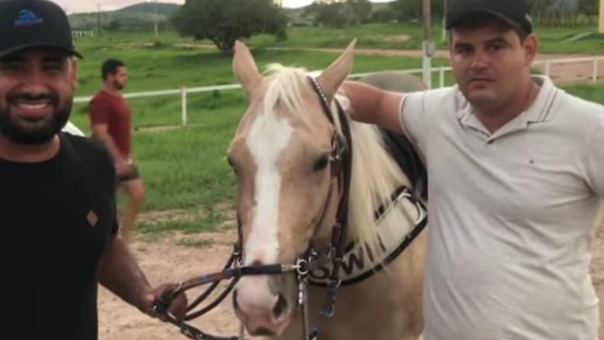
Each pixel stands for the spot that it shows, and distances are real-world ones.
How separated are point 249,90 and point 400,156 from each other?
0.81m

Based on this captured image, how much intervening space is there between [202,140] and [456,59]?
39.3 feet

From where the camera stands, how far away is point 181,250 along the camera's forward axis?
7507 mm

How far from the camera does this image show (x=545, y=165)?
6.48 feet

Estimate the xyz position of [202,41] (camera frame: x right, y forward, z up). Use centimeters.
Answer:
(-663, 5429, 851)

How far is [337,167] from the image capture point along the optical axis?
95.8 inches

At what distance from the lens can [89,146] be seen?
224 centimetres

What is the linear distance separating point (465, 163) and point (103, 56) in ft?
151

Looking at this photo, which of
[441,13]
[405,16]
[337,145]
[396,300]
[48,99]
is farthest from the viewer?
[405,16]

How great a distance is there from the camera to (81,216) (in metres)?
2.06

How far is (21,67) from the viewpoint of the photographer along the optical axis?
1.94m

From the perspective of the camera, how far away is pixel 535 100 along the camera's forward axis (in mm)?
2038

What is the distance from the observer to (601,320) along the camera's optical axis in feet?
18.1

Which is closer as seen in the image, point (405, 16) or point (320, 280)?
point (320, 280)

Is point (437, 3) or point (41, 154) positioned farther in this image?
point (437, 3)

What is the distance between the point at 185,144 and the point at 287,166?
11481mm

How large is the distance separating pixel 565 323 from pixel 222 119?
16.8 m

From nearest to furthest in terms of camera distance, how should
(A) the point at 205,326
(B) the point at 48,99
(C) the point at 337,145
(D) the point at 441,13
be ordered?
(B) the point at 48,99 < (C) the point at 337,145 < (A) the point at 205,326 < (D) the point at 441,13

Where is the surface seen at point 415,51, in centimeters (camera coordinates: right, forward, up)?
(568, 4146, 595)

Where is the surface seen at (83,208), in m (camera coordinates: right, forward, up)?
(-0.56, 2.08, -0.10)

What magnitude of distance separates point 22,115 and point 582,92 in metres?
19.4

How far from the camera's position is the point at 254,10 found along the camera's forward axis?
45.5m

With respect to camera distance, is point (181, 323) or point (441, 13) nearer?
point (181, 323)
